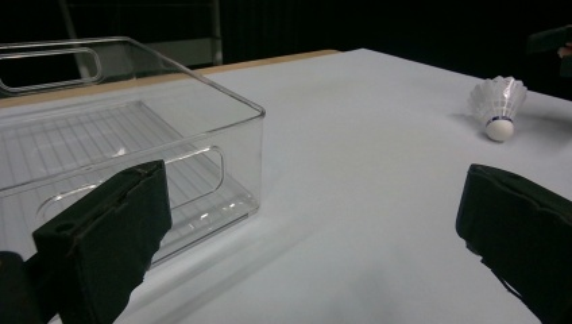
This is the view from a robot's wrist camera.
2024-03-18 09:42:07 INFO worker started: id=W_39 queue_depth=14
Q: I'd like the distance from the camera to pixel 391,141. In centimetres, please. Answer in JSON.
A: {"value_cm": 32.9}
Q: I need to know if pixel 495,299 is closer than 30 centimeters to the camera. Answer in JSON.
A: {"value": true}
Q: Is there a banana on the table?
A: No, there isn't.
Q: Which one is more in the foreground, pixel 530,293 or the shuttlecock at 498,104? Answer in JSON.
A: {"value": "pixel 530,293"}
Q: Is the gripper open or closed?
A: It is open.
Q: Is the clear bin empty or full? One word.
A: Empty
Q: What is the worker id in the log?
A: The worker id is W_39.
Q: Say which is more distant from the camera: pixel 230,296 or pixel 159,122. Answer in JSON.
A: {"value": "pixel 159,122"}
